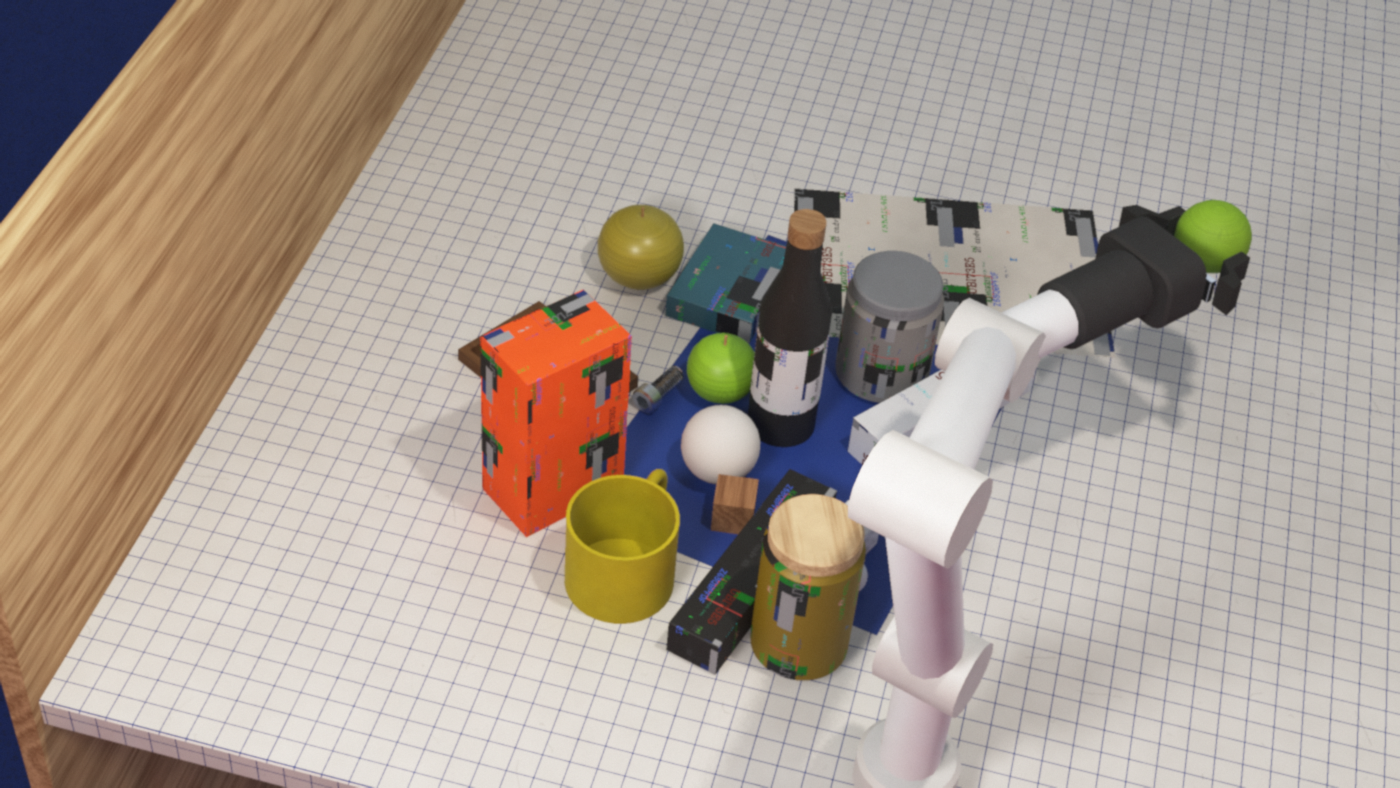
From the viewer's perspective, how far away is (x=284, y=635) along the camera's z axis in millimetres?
1612

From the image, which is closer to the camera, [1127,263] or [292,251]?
[1127,263]

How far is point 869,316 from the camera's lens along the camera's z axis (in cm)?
177.0

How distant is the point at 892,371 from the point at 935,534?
2.063ft

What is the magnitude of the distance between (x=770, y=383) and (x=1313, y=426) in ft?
1.653

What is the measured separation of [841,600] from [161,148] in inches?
24.04

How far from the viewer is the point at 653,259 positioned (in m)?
1.872

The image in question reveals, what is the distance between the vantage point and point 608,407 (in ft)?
5.439

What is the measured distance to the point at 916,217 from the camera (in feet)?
6.630

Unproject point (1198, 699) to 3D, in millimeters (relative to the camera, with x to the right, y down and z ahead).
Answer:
(392, 240, 1626)

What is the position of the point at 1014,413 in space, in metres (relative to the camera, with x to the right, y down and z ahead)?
(0.280, 0.017, 1.838)

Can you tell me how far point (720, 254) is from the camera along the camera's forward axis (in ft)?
6.306

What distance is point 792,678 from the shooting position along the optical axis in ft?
5.266

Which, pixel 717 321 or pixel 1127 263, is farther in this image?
pixel 717 321

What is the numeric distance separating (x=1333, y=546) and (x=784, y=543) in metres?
0.525

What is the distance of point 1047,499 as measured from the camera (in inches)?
69.57

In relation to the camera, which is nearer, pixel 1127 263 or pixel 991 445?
pixel 1127 263
